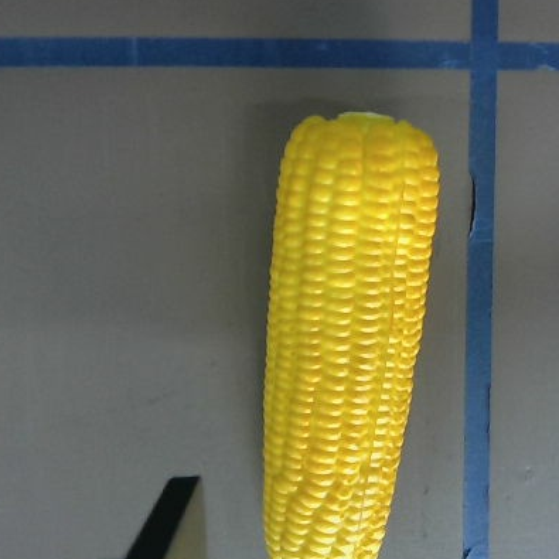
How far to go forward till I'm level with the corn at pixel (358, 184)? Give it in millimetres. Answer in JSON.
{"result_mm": 36}
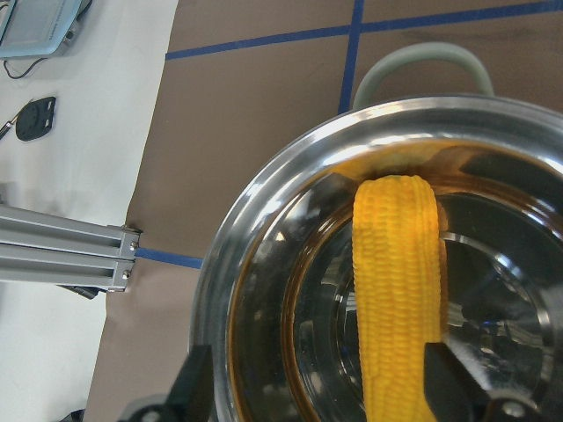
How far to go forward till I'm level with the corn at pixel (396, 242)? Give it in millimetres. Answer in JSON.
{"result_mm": 58}
